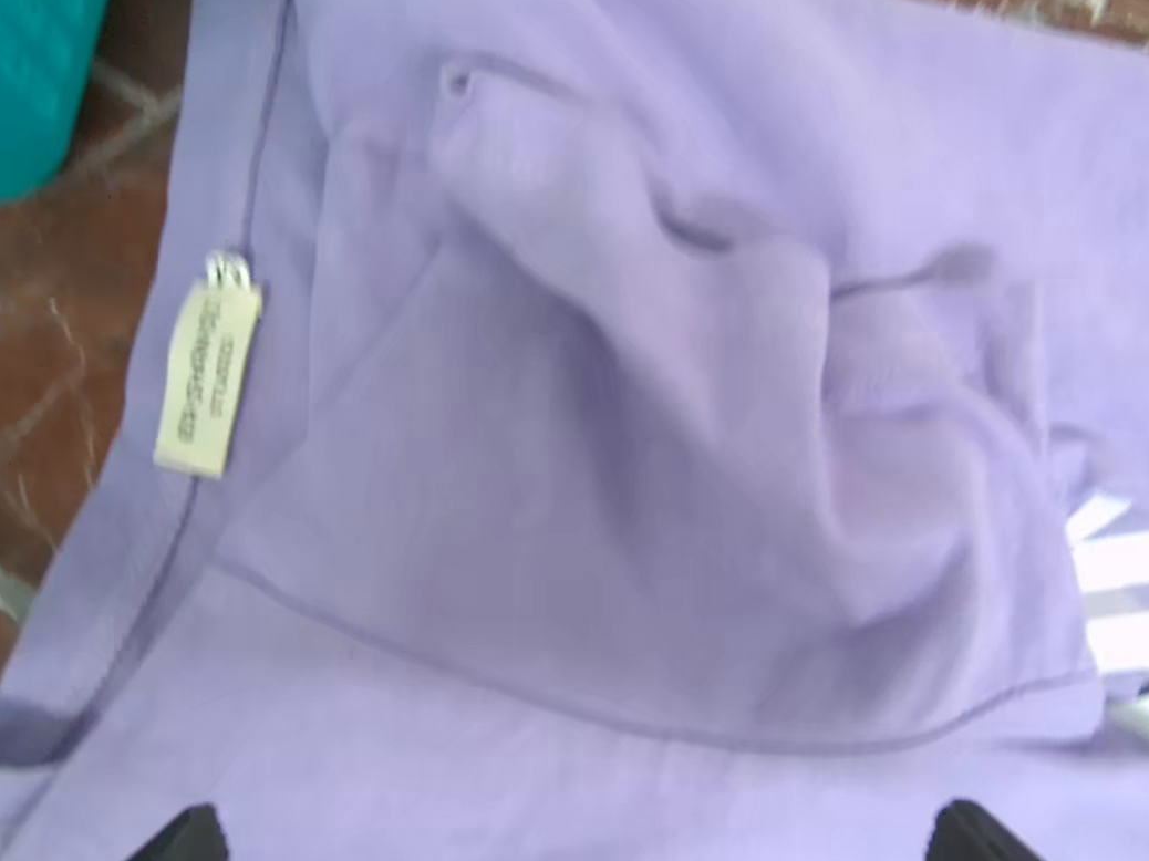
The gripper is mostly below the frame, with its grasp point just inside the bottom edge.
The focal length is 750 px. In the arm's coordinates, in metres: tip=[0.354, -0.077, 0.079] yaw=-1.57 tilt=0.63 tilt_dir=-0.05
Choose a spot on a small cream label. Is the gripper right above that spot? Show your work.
Small cream label: at (208, 375)
Where the gripper would land: (560, 732)
Error right in the picture: about -0.078 m
Error up in the picture: about 0.073 m
Picture right, in the arm's axes = (cos(yaw), sin(yaw)) = (cos(-1.57), sin(-1.57)) = (0.001, -1.000)
Picture up, in the arm's axes = (-sin(yaw), cos(yaw)) = (1.000, 0.001)
Move = error right * picture right + error up * picture up = -0.078 * (0.001, -1.000) + 0.073 * (1.000, 0.001) = (0.073, 0.078) m
Target = tip + move = (0.354, -0.077) + (0.073, 0.078) = (0.427, 0.001) m
Distance to move = sqrt(0.073^2 + 0.078^2) = 0.107 m
Lined up (within 0.02 m)? 0.107 >= 0.02, so no
